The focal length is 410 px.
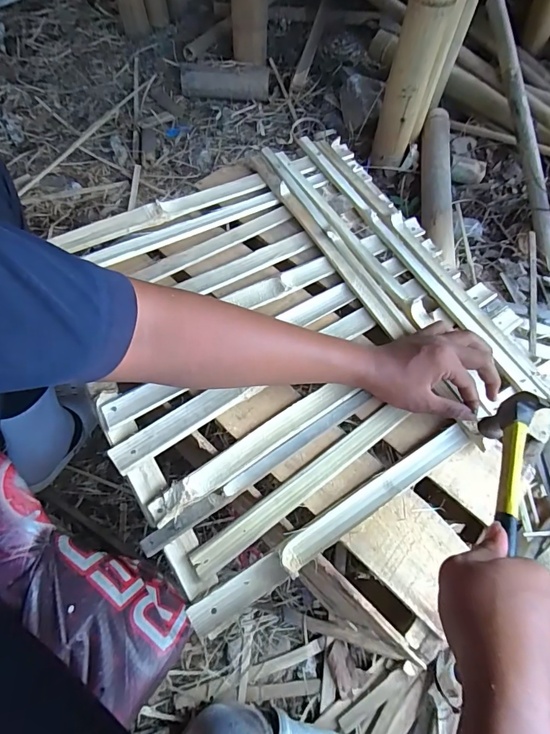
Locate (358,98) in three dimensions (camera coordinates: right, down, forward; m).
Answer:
(0.233, -0.749, 1.108)

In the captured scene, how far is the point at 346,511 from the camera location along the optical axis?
0.433 m

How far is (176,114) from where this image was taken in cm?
115.3

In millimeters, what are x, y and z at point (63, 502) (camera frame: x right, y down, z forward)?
(-358, 227, 719)

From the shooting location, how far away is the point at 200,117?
1.160 metres

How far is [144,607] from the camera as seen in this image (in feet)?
1.673

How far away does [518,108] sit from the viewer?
1003mm

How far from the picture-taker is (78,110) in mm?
1175

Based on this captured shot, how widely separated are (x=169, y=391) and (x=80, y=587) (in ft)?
0.806

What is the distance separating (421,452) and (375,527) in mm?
96

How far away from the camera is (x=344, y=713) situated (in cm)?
64.2

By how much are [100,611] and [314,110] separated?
1318 millimetres

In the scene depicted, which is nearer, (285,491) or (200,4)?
(285,491)

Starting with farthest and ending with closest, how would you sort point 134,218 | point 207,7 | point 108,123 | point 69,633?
point 207,7
point 108,123
point 134,218
point 69,633

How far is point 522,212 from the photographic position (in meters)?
1.027

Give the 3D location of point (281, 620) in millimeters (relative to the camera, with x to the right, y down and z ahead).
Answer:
(11, 421, 717)

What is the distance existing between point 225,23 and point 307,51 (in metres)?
0.266

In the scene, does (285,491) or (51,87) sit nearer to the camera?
(285,491)

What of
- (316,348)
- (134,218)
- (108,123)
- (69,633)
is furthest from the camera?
(108,123)

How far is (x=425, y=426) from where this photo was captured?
0.490 m

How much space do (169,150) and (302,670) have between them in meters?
1.208

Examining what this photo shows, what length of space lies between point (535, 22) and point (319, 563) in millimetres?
1612

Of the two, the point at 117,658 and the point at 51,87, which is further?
the point at 51,87
